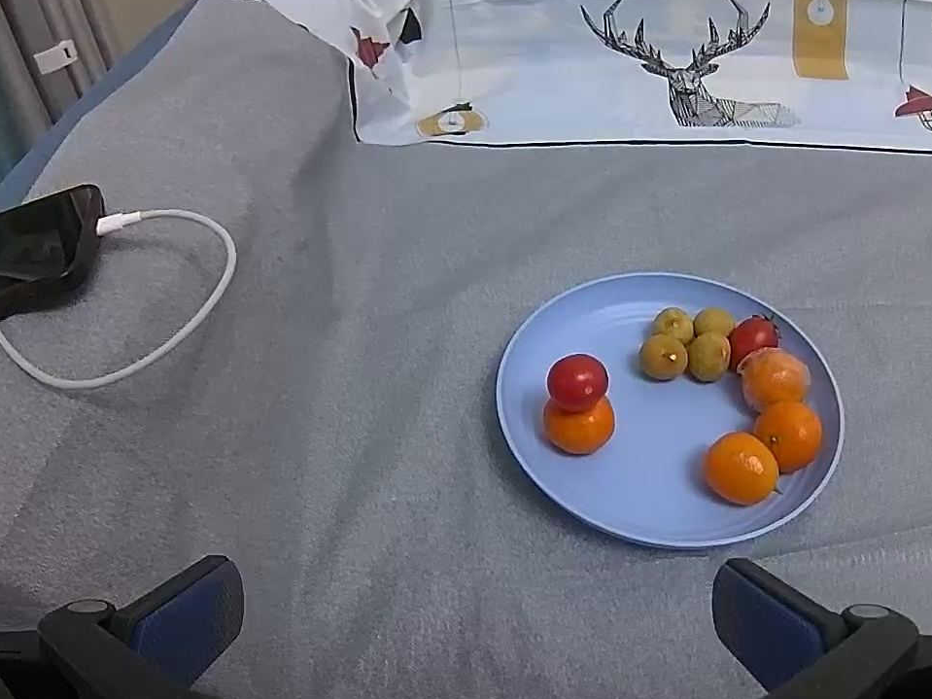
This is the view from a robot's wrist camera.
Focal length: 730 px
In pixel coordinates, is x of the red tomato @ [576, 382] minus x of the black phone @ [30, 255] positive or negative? positive
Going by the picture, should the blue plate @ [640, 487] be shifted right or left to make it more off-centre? right
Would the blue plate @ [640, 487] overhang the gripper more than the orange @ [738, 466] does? yes
